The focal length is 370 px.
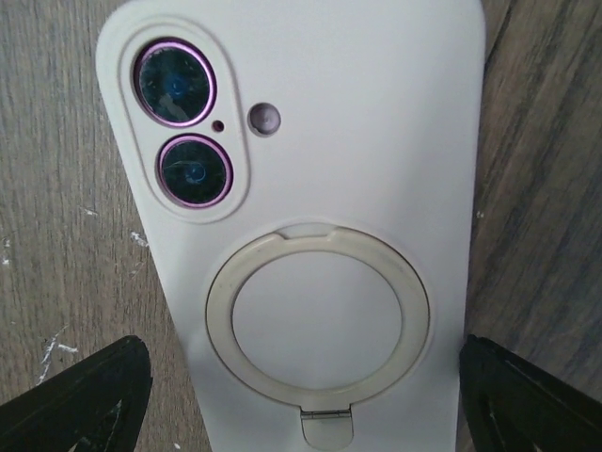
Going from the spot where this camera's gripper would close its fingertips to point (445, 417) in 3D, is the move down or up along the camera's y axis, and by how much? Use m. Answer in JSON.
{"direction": "down", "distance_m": 0.022}

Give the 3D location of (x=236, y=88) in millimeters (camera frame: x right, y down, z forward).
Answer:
(-12, -27, 72)

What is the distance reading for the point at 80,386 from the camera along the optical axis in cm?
6.7

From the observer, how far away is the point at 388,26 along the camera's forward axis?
0.067 meters

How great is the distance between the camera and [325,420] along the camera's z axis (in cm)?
10.7

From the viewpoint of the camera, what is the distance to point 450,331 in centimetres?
9.4

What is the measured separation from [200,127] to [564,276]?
0.332ft

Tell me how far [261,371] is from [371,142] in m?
0.067

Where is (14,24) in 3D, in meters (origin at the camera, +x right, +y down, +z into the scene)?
(-0.063, -0.044, 0.081)

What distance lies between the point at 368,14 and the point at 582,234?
78mm

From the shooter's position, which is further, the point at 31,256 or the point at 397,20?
the point at 31,256

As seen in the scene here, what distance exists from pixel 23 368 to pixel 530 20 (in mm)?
172

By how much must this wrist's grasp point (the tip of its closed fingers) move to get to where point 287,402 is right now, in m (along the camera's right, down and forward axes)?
(-0.005, 0.016, 0.009)

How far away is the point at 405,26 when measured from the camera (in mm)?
67

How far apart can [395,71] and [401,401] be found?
0.087m

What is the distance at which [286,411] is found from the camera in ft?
0.348

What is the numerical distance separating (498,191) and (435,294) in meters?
0.030

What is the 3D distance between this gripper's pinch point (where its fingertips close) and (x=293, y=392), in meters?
0.015

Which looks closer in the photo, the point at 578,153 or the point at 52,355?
the point at 578,153

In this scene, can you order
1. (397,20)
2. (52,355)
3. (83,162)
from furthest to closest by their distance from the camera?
1. (52,355)
2. (83,162)
3. (397,20)

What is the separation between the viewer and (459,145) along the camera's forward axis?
7.6cm

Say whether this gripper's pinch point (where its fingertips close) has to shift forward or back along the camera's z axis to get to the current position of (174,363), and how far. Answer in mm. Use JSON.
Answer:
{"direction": "forward", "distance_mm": 21}

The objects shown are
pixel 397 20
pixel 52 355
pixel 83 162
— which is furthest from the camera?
pixel 52 355

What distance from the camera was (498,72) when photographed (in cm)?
8.0

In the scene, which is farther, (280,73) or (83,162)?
(83,162)

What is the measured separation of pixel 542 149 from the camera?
8.6 cm

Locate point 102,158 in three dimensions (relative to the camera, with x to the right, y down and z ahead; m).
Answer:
(-0.049, -0.017, 0.091)
